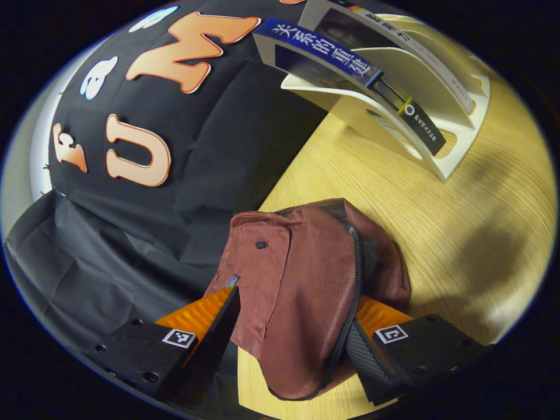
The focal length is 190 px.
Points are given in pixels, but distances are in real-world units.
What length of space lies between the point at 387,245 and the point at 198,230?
2.444 feet

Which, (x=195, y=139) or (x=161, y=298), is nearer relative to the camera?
(x=195, y=139)

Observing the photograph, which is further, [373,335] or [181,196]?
[181,196]

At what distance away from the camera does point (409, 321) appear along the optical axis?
0.206ft

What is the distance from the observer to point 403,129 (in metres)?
0.104

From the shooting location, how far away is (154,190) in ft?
1.993

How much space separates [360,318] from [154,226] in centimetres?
85.3

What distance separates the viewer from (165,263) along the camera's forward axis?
2.204 feet

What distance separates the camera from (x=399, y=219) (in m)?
0.191

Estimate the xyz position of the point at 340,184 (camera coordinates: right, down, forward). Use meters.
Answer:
(0.113, -0.054, 0.333)

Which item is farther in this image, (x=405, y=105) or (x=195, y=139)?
(x=195, y=139)

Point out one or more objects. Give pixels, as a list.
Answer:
- schoolbag (307,291)

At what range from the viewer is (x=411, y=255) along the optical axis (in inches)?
6.16

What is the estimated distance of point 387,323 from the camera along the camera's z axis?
0.073m

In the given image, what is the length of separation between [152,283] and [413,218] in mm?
869

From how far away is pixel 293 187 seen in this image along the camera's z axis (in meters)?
0.516

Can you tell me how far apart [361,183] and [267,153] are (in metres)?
0.365

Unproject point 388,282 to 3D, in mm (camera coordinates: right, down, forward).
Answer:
(98, 73, 135)
